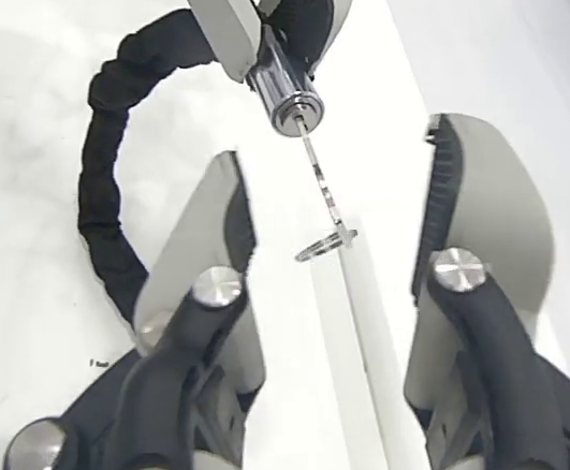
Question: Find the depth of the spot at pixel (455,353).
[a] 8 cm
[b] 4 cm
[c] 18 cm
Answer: a

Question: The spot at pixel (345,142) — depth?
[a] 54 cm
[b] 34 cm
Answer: a

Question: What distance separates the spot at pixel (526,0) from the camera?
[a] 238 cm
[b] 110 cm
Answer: a

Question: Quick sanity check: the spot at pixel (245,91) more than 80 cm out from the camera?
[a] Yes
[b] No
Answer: b

